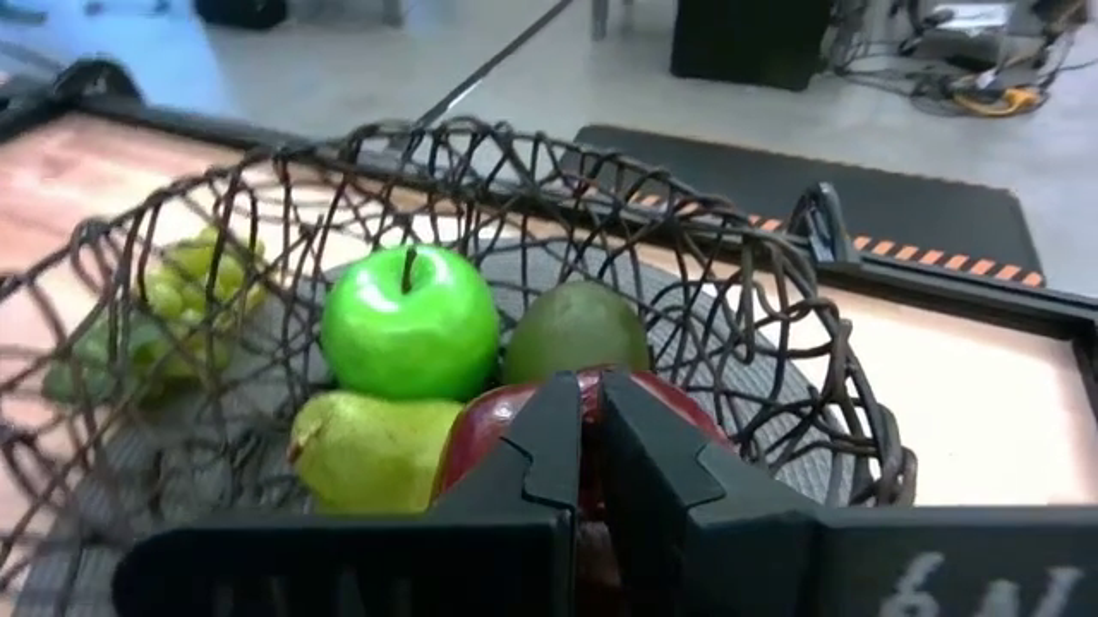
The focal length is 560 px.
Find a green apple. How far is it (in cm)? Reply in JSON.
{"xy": [409, 319], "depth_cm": 23.9}
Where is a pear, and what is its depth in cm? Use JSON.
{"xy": [368, 443], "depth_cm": 18.0}
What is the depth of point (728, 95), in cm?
227.3
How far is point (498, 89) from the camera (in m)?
2.363
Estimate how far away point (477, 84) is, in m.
2.411
